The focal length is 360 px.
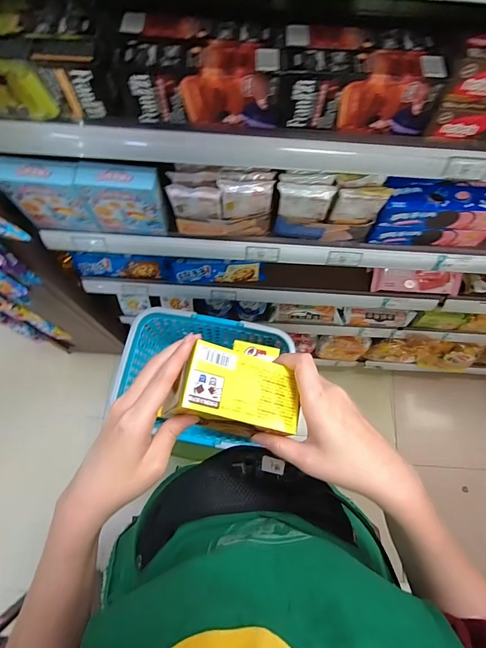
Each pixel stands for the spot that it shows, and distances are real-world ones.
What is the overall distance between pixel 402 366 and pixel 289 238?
2.923 feet

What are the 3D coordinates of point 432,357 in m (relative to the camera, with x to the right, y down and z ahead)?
(0.670, 0.118, 1.282)

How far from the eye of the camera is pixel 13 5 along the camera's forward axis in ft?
1.470

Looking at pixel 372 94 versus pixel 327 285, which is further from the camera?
pixel 327 285

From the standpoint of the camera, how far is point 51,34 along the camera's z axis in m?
0.437

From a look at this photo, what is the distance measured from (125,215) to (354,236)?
403 millimetres

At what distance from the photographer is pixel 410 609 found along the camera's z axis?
0.913ft

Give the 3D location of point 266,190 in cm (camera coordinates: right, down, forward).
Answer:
(3.8, -21.1, 57.4)

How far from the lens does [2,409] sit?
4.518ft

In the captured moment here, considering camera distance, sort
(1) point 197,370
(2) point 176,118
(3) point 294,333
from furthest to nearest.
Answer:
(3) point 294,333 → (2) point 176,118 → (1) point 197,370

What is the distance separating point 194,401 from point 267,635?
157 mm

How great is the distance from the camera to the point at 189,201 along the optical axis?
585mm

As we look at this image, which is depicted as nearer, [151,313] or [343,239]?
[343,239]

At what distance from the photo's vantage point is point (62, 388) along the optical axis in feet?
4.791

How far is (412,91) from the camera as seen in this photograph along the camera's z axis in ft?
1.466

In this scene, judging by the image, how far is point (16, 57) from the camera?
42.8 centimetres

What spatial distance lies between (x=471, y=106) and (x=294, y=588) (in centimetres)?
56.8

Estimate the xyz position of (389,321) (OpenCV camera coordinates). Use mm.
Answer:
(443, -8, 1098)

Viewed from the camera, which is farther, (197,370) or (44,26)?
(44,26)

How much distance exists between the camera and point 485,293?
2.843ft

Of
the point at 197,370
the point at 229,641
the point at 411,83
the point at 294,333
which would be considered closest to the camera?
the point at 229,641

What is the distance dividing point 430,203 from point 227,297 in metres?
0.472

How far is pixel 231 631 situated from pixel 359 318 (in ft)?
3.171
